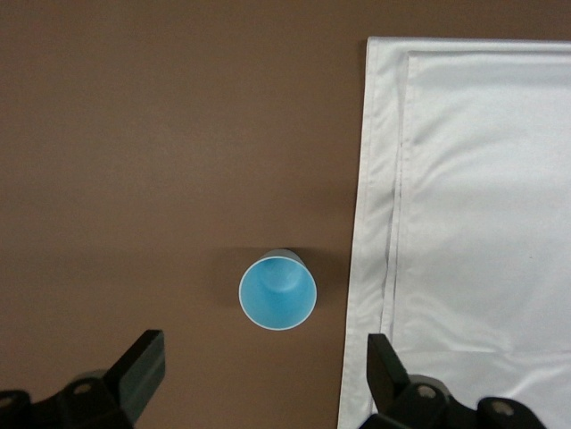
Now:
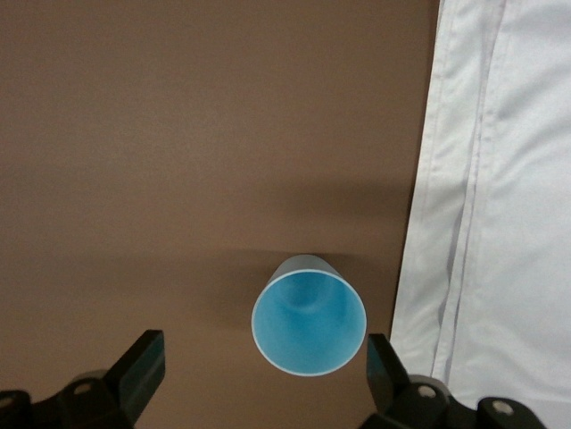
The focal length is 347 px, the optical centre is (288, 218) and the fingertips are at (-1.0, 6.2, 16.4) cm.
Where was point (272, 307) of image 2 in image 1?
[255, 287]
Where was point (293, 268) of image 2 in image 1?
[269, 255]
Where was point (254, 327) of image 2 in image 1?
[242, 303]
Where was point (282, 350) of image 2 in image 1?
[266, 320]
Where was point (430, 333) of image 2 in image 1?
[376, 304]
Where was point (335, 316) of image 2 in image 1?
[303, 296]
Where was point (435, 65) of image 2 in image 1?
[365, 109]
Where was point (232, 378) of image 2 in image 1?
[230, 346]
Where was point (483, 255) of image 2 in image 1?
[410, 244]
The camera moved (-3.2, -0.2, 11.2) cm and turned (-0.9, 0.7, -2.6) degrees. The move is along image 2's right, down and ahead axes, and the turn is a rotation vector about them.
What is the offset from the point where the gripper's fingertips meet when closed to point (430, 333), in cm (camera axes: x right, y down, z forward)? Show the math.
In image 1: (376, 304)
Lens distortion: small
With the camera's turn undone = (376, 304) rotated by (0.9, -0.7, 2.6) degrees = (367, 302)
Shift in x = 367 - 430 = -63 px
Pixels from centre = 367 - 288 = 79 px
Depth = (focal length × move right - pixels from centre × move ahead) / shift = (347 × (-3.2) - 79 × 11.2) / (-63) = (-1110.4 - 884.8) / (-63) = -1995.2 / (-63) = 31.7 cm
Right of the camera ≈ 13.1 cm
Down from the camera ≈ 10.6 cm
Offset = (right, down, depth) - fingertips = (13.1, 10.6, 31.7) - (-1.0, 6.2, 16.4) = (14.1, 4.4, 15.3) cm
Between the fingers? no
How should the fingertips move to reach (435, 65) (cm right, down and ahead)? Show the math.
In image 1: (365, 109)
Lens distortion: small
With the camera's turn undone = (365, 109) rotated by (0.9, -0.7, 2.6) degrees = (366, 107)
Shift in x = 366 - 435 = -69 px
Pixels from centre = 366 - 288 = 78 px
Depth = (focal length × move right - pixels from centre × move ahead) / shift = (347 × (-3.2) - 78 × 11.2) / (-69) = (-1110.4 - 873.6) / (-69) = -1984 / (-69) = 28.8 cm
Right of the camera ≈ 12.3 cm
Down from the camera ≈ -12.8 cm
Offset = (right, down, depth) - fingertips = (12.3, -12.8, 28.8) - (-1.0, 6.2, 16.4) = (13.3, -19.0, 12.4) cm
Between the fingers? no
